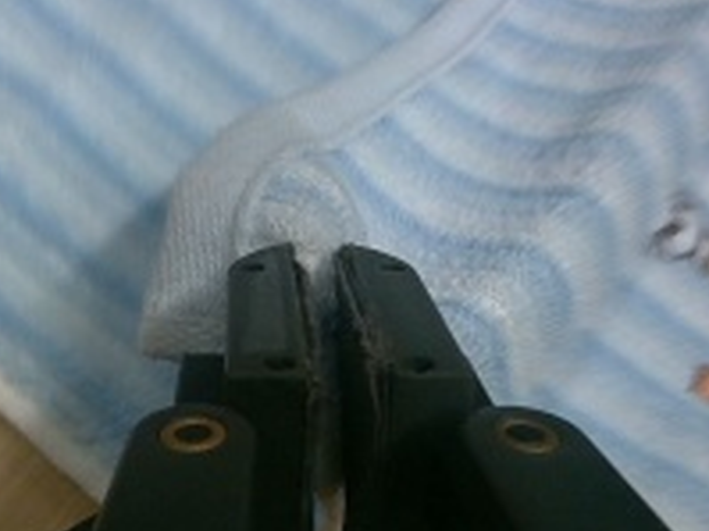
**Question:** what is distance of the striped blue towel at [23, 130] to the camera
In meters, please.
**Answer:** Roughly 0.163 m.

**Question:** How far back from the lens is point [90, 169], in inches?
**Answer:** It's roughly 6.5 in from the lens.

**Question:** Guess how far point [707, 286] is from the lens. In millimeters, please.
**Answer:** It's roughly 199 mm from the lens.

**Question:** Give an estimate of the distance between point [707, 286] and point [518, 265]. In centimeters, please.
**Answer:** Roughly 5.6 cm.

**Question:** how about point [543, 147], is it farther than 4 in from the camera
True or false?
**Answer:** True

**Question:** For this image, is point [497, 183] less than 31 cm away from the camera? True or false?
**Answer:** True

